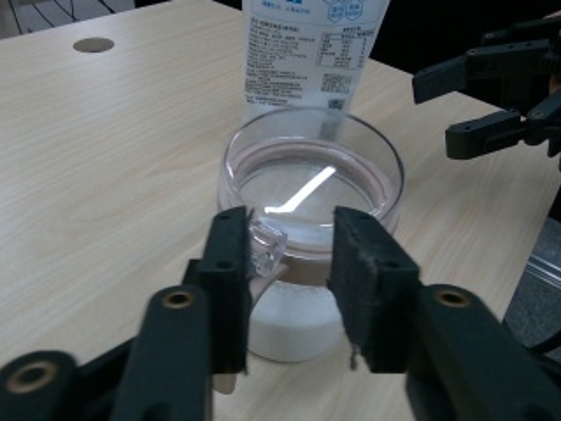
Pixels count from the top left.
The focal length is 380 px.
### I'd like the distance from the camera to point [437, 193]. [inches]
12.9

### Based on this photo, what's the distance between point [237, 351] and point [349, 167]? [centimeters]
13.1

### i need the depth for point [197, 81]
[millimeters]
427

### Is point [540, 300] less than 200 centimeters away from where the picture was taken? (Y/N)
Y

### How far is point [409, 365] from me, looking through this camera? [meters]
0.079

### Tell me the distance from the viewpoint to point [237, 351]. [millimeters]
79

